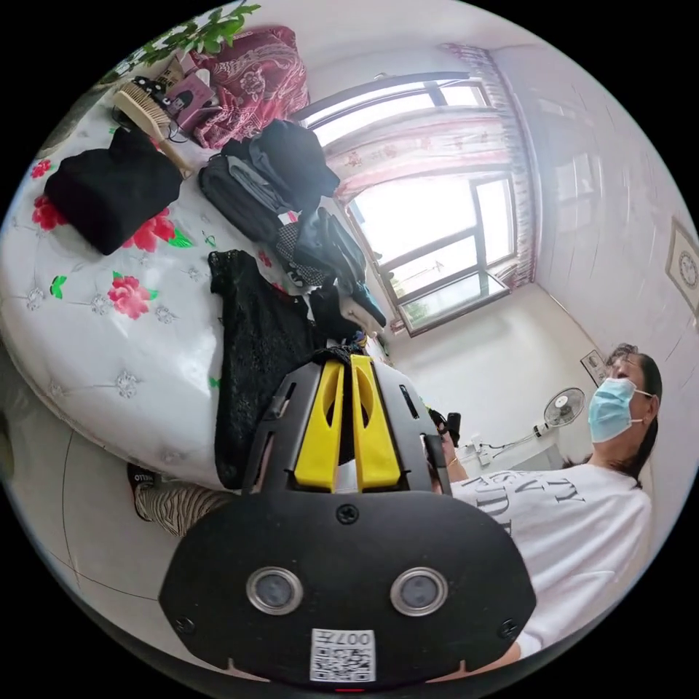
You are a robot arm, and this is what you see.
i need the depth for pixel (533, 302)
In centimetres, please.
230.3 centimetres
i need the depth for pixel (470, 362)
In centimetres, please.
244.1 centimetres
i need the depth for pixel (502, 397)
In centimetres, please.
199.7 centimetres
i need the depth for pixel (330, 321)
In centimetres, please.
100.3 centimetres
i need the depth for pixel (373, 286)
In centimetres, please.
243.9 centimetres
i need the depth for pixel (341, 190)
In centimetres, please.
154.8 centimetres
